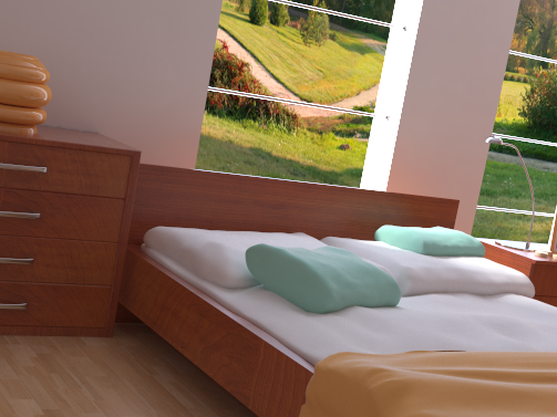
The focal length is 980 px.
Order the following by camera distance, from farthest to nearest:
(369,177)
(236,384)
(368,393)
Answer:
1. (369,177)
2. (236,384)
3. (368,393)

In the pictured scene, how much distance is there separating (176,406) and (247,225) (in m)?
1.01

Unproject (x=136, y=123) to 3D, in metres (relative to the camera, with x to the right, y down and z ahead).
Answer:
(-0.51, -0.31, 3.53)

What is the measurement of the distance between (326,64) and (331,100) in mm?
227

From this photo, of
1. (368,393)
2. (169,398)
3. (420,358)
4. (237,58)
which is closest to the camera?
(368,393)

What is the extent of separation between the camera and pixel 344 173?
20.9 feet

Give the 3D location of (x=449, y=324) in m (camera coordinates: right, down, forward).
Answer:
(0.49, 0.33, 2.82)

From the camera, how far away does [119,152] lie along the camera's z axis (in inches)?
121

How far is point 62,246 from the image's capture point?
3.06 metres

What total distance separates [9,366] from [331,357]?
3.34ft

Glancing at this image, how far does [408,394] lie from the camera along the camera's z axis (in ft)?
6.73

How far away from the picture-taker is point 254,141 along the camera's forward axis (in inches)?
241

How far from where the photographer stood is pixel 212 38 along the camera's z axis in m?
3.60

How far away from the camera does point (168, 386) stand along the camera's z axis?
283 centimetres

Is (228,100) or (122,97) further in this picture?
(228,100)

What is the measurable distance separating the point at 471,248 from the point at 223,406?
1292mm

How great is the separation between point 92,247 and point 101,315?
0.23 metres

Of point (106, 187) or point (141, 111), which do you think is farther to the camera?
point (141, 111)

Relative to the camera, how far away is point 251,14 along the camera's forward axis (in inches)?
234

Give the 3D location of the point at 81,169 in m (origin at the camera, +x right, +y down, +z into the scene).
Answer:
(-0.61, -0.12, 3.04)

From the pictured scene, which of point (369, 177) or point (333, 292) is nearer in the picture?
point (333, 292)

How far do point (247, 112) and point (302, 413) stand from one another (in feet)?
13.0

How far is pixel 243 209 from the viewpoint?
3.52 m
